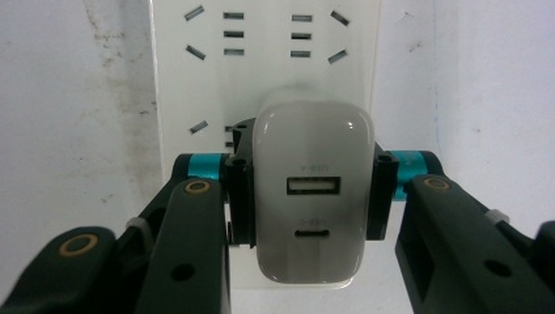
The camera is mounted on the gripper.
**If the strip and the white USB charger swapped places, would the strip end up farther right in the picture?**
yes

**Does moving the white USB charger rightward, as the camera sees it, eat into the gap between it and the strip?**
no

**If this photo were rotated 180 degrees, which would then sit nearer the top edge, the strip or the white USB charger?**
the white USB charger

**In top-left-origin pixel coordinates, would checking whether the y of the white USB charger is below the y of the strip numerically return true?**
no

